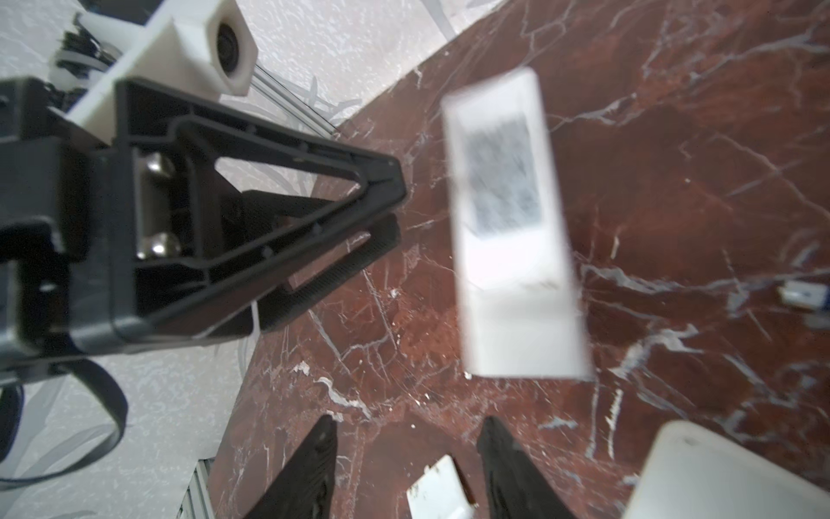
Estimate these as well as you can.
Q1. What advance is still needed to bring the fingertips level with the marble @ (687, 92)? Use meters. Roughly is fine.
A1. 0.14 meters ahead.

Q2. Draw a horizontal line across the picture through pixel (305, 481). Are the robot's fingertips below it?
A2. No.

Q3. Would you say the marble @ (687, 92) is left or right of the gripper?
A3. The marble @ (687, 92)? right.

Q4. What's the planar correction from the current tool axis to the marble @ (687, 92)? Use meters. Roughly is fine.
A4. It's 0.18 meters right and 0.09 meters up in the gripper's frame.

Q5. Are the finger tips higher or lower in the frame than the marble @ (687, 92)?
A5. The finger tips are lower in the frame.

